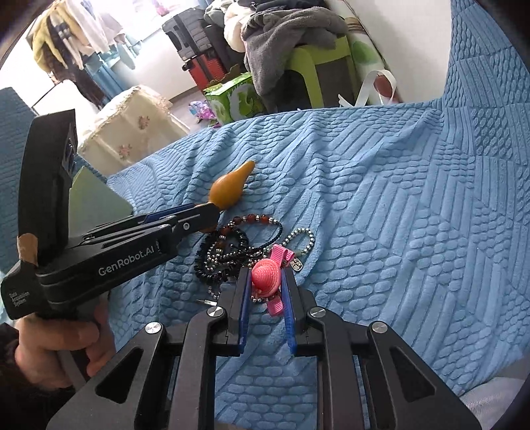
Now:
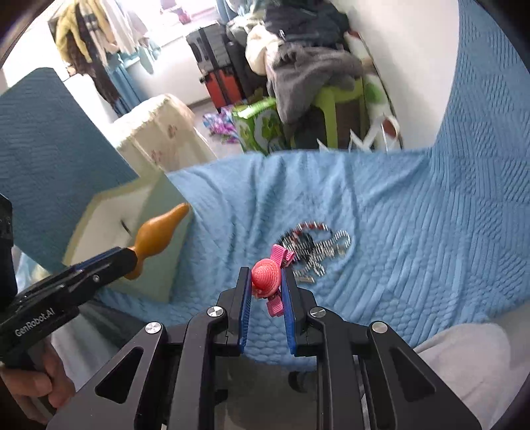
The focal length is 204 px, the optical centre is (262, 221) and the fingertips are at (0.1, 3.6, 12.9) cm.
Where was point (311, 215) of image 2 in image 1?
[257, 202]
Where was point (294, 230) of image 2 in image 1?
[224, 228]
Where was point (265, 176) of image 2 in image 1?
[205, 154]
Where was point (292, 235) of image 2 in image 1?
[220, 235]
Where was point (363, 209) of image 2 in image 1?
[340, 187]
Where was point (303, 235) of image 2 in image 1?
[236, 234]
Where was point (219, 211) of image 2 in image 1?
[153, 206]
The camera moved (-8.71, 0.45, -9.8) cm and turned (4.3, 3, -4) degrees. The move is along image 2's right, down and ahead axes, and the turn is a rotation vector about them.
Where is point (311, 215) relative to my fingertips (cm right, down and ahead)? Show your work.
In image 1: (257, 202)
Lens distortion: small
Corrected for the turn = (257, 202) rotated by (-4.3, -3, 4) degrees = (247, 217)
Shift in x = 247 - 311 = -64 px
Pixels from centre = 247 - 262 = -15 px
Depth = (focal length × move right - pixels from centre × move ahead) / shift = (204 × (-8.71) - (-15) × (-9.8)) / (-64) = (-1776.84 - 147) / (-64) = -1923.84 / (-64) = 30.1 cm
Right of the camera ≈ 7.4 cm
Down from the camera ≈ -0.8 cm
Offset = (right, down, depth) - fingertips = (7.4, -0.8, 30.1) - (0.1, 3.6, 12.9) = (7.3, -4.4, 17.2) cm
Between the fingers? no
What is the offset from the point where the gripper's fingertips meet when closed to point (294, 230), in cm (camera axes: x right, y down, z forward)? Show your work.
In image 1: (224, 228)
Lens distortion: small
Corrected for the turn = (224, 228) rotated by (-4.3, -3, 4) degrees = (212, 240)
Shift in x = 212 - 294 = -82 px
Pixels from centre = 212 - 262 = -50 px
Depth = (focal length × move right - pixels from centre × move ahead) / shift = (204 × (-8.71) - (-50) × (-9.8)) / (-82) = (-1776.84 - 490) / (-82) = -2266.84 / (-82) = 27.6 cm
Right of the camera = (x - centre x) × depth / focal length = (294 - 262) × 27.6 / 204 = 4.3 cm
Down from the camera = (y - centre y) × depth / focal length = (230 - 221) × 27.6 / 204 = 1.2 cm
Offset = (right, down, depth) - fingertips = (4.3, 1.2, 27.6) - (0.1, 3.6, 12.9) = (4.2, -2.4, 14.7) cm
Between the fingers? no
